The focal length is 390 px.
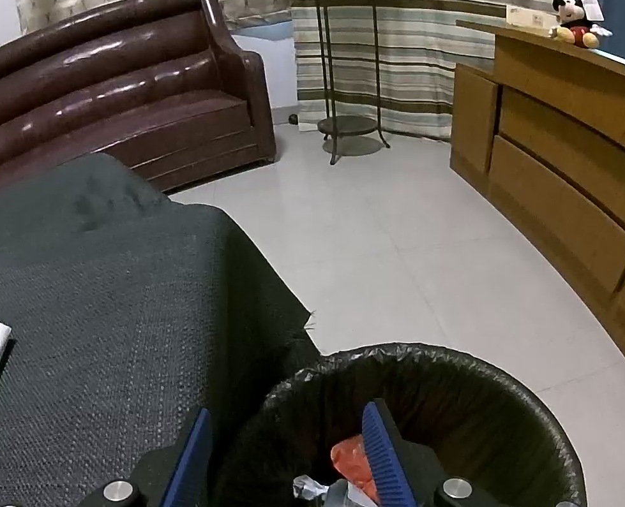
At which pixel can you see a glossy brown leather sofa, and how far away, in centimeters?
[89, 100], 161.8 centimeters

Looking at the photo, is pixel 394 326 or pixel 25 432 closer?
pixel 25 432

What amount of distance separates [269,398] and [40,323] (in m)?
0.16

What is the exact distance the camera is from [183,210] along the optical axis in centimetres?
26.0

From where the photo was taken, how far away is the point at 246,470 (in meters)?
0.23

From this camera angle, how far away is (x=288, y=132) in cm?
213.5

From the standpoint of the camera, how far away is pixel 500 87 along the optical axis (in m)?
1.13

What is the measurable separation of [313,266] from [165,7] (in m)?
1.64

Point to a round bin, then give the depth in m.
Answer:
(504, 400), 0.233 m

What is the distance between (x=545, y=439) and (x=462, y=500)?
0.19 meters

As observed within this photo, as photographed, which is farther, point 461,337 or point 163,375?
point 461,337

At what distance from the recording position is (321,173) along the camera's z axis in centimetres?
167.4

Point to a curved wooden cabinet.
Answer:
(600, 196)

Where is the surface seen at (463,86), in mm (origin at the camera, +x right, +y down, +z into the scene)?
(576, -659, 1331)

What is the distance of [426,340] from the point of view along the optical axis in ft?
2.93

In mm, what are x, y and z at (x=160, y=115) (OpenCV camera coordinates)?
(-655, -636, 1578)

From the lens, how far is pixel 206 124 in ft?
5.12

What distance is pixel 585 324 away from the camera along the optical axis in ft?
2.88

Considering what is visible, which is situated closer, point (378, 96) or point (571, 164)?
point (571, 164)

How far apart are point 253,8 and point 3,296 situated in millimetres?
2168
